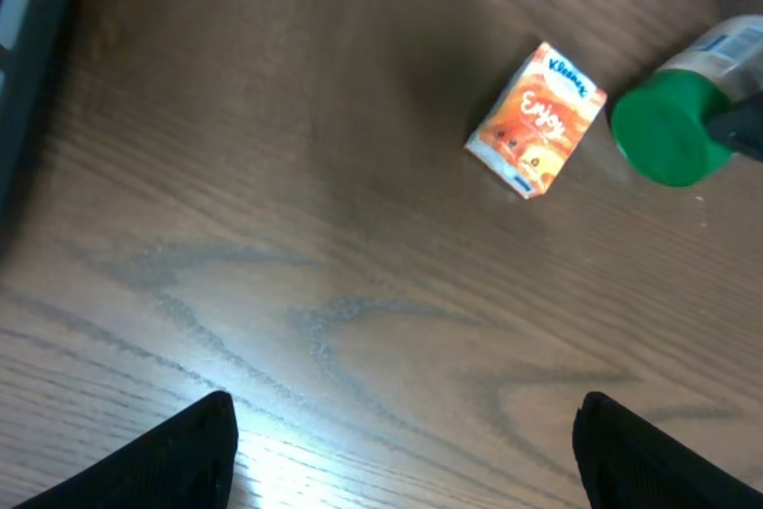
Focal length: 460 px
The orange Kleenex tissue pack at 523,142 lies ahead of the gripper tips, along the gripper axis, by 18.5 cm.
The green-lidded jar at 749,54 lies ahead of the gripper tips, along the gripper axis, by 19.4 cm.
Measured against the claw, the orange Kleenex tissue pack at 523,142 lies right.
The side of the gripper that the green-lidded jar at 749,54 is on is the right.
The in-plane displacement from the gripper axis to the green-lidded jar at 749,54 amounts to 18.5 cm right and 6.2 cm up.
